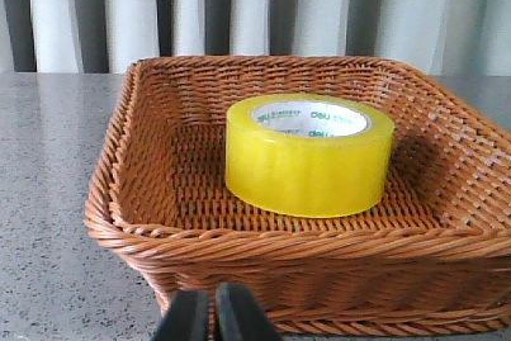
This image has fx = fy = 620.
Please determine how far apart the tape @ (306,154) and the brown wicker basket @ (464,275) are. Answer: roughly 12.7 cm
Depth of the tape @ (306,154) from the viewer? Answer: About 37.4 cm.
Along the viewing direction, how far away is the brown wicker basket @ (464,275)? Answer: The brown wicker basket @ (464,275) sits about 27.5 cm away.
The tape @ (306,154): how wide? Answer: Roughly 10.6 cm.
